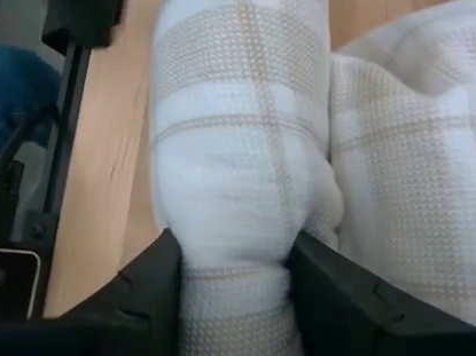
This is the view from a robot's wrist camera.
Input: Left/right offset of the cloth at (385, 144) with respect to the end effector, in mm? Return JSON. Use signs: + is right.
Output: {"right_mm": 40}
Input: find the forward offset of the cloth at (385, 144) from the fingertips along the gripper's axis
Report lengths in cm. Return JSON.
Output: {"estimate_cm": 0.6}
